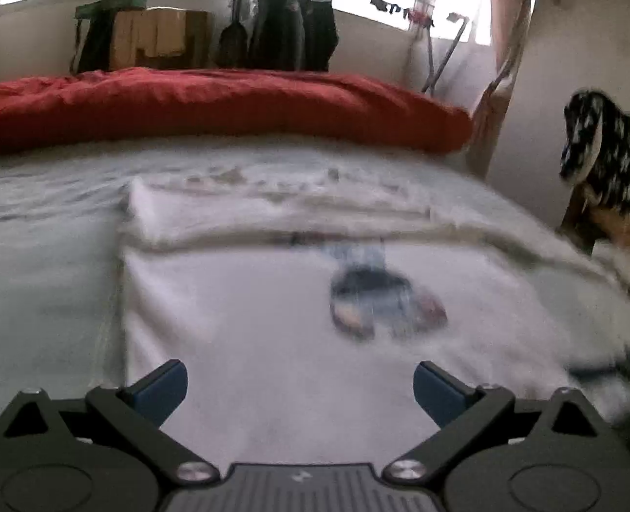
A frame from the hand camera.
Q1. What is the Euclidean distance between the point at x=390, y=23 and the point at x=446, y=257, in millimetres?
A1. 2660

Q2. Could you estimate how far the point at x=100, y=315 is from the camera, in millimetres?
A2. 215

Q3. Can you tell how far the point at x=141, y=53 is from the camera, in millimetres?
A3. 1379

Q4. What's the distance from my viewpoint to the point at x=294, y=325, in millimetres?
A4. 244

Q5. distance from camera to the point at x=446, y=257, in millimetres?
A5. 376

Q6. What's the depth of the point at x=390, y=23 in this frame, in millimetres?
A6. 2307

Q7. Estimate depth: the point at x=458, y=169. Measure in millimetres.
A7. 843

